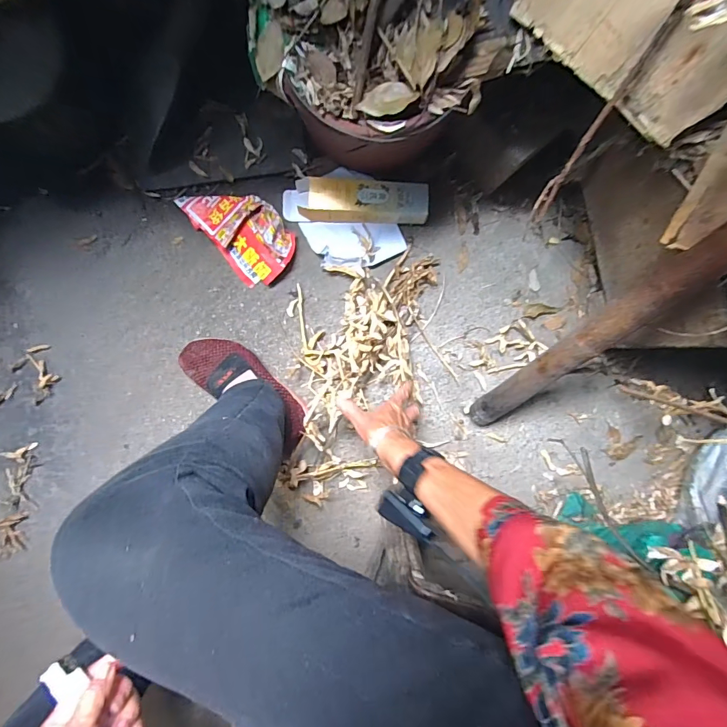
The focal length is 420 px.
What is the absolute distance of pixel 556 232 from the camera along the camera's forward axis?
0.720 meters

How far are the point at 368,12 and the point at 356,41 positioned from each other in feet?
0.089

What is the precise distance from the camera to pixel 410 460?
466 mm

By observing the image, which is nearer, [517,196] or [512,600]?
[512,600]

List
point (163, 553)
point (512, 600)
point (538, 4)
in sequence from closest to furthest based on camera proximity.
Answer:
point (163, 553) → point (512, 600) → point (538, 4)

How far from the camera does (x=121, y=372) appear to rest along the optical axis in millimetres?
702

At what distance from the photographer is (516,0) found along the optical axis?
0.405m

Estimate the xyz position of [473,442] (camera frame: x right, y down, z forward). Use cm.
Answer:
(19.2, 13.7, 72.7)

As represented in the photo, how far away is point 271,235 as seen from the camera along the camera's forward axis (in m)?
0.663

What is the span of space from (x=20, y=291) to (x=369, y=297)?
0.581 metres

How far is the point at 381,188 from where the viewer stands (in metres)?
0.665

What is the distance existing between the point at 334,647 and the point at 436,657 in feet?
0.257

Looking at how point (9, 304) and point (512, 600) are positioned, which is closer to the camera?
point (512, 600)

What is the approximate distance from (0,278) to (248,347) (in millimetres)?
419

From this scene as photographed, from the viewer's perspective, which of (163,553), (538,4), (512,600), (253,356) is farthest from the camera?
(253,356)

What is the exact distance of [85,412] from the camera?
0.707 meters

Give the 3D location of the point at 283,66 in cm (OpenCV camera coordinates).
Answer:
(-8.4, -31.4, 44.0)

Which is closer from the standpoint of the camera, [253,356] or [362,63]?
[362,63]

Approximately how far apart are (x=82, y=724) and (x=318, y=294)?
57.1cm

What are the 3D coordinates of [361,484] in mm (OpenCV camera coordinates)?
(-3, 208, 718)

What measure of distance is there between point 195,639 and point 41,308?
68.4cm

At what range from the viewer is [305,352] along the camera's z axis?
0.694 meters

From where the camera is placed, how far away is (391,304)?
2.255 feet
